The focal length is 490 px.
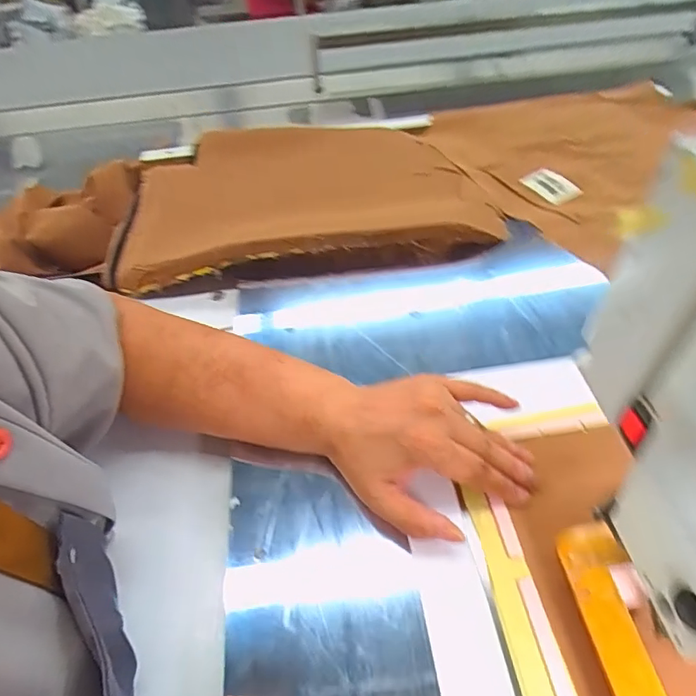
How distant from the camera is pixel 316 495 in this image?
0.36 metres

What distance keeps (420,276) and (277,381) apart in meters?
0.24

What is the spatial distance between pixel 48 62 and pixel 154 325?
46.46 inches

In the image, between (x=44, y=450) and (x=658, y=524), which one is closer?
(x=658, y=524)

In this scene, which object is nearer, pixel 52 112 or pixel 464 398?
pixel 464 398

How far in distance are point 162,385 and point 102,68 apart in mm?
1121

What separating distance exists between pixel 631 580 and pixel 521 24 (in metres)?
0.95

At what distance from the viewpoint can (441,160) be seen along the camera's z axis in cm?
62.6

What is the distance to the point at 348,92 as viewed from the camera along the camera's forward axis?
94.5 centimetres

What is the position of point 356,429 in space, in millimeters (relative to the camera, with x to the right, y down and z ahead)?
(6, 57, 339)

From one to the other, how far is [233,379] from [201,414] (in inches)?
1.43

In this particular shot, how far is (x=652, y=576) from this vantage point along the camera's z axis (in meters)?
0.22

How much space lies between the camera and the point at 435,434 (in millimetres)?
308

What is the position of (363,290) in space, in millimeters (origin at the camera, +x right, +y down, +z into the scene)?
(17, -65, 546)

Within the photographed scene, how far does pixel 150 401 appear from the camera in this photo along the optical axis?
37.5 cm

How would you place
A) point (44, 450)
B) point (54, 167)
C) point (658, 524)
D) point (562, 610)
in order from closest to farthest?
point (658, 524), point (44, 450), point (562, 610), point (54, 167)

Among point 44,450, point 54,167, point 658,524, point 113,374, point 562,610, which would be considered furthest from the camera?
point 54,167

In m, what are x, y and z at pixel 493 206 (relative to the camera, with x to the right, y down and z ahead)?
(0.173, -0.167, 0.576)

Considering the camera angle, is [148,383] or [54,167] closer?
[148,383]

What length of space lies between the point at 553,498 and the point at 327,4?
1460 millimetres

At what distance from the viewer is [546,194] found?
602 mm

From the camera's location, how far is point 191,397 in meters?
0.37

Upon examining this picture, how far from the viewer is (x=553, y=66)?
3.184 feet
